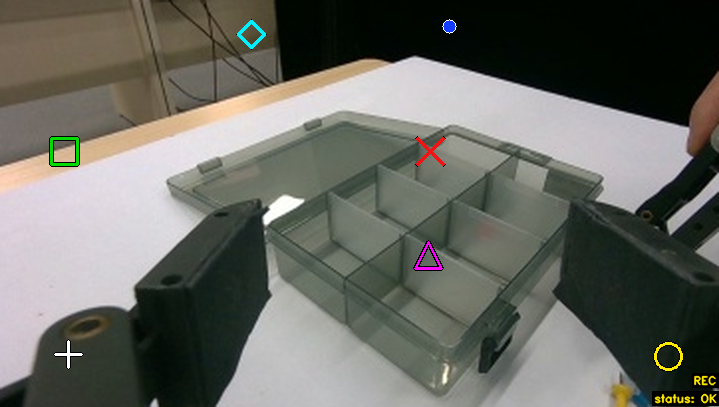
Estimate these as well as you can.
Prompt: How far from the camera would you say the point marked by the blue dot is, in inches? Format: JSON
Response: {"result_in": 42.5}

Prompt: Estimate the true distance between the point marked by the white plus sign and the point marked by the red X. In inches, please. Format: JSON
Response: {"result_in": 11.6}

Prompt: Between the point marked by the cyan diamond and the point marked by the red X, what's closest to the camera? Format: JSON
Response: {"result": "point marked by the red X"}

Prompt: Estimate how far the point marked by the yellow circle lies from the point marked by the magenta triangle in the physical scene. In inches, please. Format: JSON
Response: {"result_in": 6.8}

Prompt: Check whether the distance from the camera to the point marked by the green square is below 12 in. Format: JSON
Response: {"result": false}

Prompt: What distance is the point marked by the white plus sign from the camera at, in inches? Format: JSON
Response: {"result_in": 2.3}

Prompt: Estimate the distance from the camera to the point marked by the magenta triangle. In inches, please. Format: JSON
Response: {"result_in": 9.4}

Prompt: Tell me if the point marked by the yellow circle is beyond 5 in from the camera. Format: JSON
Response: {"result": false}

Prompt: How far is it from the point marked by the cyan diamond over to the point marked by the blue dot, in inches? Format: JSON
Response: {"result_in": 39.7}

